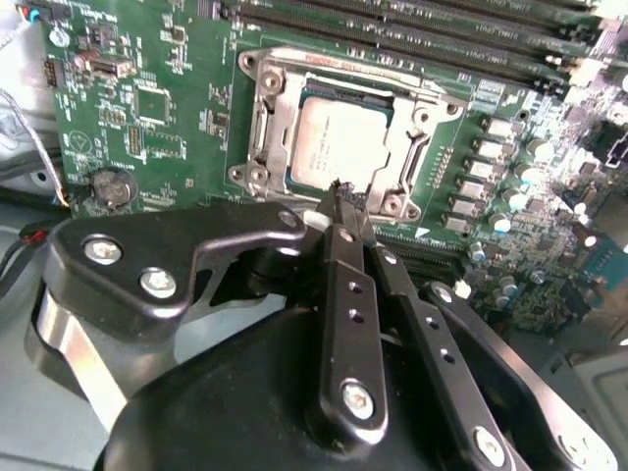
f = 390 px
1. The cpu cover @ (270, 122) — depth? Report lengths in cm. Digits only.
18.1
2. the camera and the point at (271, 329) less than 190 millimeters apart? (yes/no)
Yes.
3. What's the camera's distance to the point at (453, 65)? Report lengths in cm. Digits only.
16.4
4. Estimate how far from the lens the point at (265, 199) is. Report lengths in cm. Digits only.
20.5
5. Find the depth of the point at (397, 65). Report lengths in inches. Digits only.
6.6
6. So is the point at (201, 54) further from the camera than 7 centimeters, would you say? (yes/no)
Yes.
